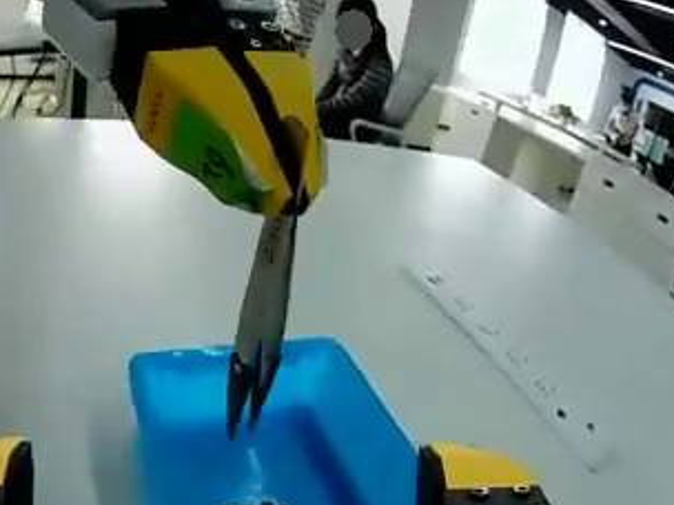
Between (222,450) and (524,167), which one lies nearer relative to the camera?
(222,450)

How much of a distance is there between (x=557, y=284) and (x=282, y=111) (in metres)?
0.583

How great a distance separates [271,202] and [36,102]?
3680mm

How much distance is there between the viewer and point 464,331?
42.6 centimetres

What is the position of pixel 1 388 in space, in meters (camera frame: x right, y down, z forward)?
(-0.188, 0.083, 0.210)

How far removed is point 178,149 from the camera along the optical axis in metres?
0.112

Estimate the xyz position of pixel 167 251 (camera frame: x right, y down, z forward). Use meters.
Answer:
(-0.149, -0.001, 0.396)

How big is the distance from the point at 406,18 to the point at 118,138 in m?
3.849

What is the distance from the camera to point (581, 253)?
2.503ft

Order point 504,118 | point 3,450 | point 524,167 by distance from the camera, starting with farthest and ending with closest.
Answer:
point 524,167 > point 504,118 > point 3,450

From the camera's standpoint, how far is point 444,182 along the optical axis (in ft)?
2.856

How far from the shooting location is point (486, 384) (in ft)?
1.193

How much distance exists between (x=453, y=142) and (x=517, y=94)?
2427 millimetres

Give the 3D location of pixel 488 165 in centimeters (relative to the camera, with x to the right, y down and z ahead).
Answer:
(106.6, -58.2, 308.5)

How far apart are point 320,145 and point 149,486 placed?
0.187m

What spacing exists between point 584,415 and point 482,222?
0.407m

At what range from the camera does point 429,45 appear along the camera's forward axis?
405.0cm

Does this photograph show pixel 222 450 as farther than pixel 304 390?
No

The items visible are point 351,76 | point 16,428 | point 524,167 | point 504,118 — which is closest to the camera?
point 16,428

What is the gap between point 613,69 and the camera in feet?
17.309

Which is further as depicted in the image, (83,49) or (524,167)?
(524,167)

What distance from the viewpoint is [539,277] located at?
0.598 metres

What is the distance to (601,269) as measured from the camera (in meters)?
0.724
